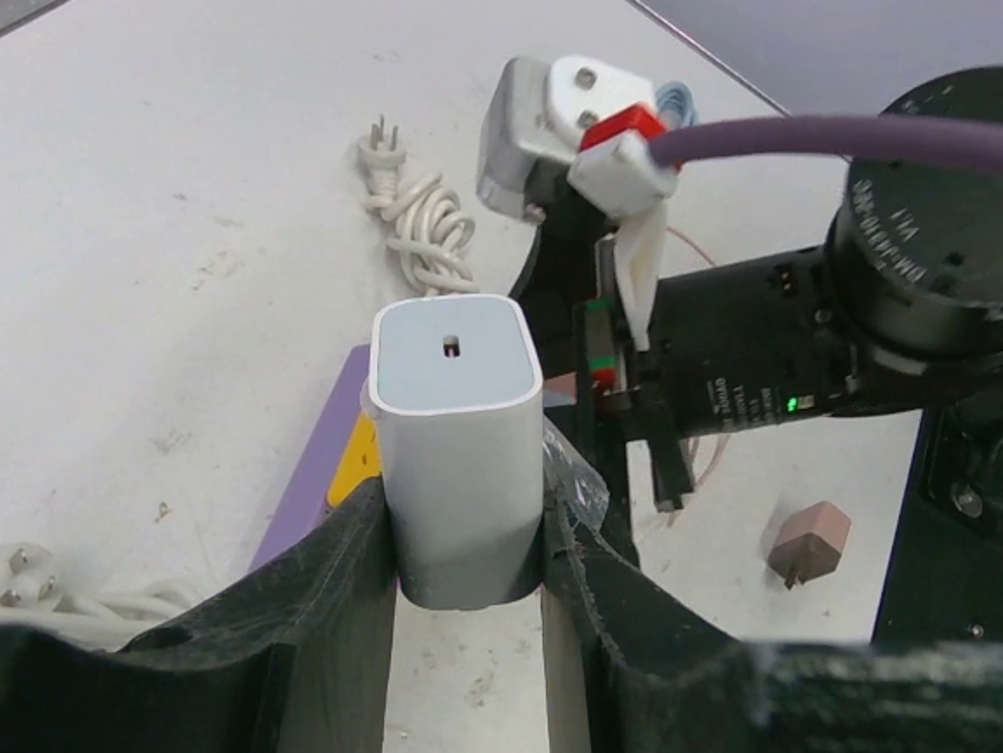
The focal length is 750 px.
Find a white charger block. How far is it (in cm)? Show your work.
Pixel: (454, 393)
Endpoints: (380, 453), (540, 450)
Size in pixels = sqrt((540 - 380)**2 + (453 - 450)**2) = 160 px
Real size ~ 2.5 cm
Depth = focal length * real size / size in pixels = 750 * 2.5 / 160 = 11.7 cm
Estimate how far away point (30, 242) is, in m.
0.427
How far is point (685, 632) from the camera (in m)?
0.076
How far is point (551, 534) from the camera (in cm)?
11.7
